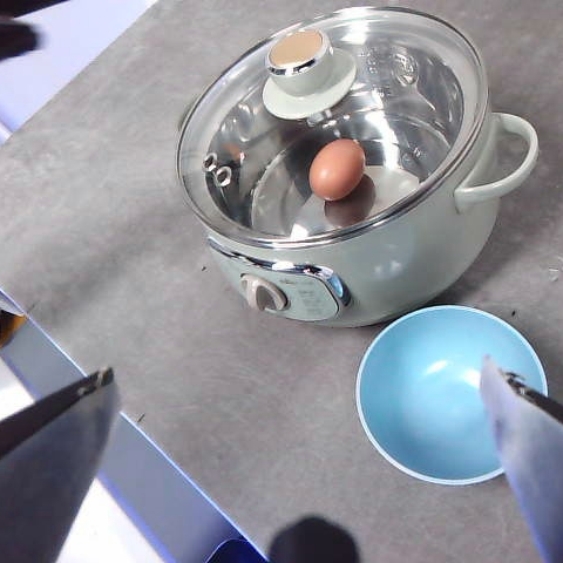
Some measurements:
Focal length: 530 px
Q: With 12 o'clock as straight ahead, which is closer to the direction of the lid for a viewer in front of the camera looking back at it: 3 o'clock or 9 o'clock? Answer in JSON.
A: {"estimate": "9 o'clock"}
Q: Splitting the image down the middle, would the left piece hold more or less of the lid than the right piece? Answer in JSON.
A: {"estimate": "less"}
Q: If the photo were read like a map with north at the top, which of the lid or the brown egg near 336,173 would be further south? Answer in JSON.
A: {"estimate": "the brown egg"}
